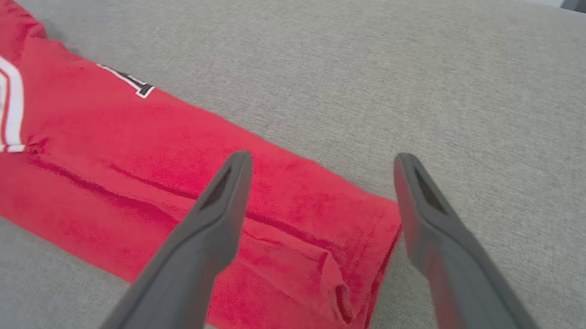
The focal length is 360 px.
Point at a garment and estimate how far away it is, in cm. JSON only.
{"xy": [46, 135], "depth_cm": 27.9}
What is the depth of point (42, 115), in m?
0.290
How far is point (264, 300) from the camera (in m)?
0.221
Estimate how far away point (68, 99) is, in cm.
30.0
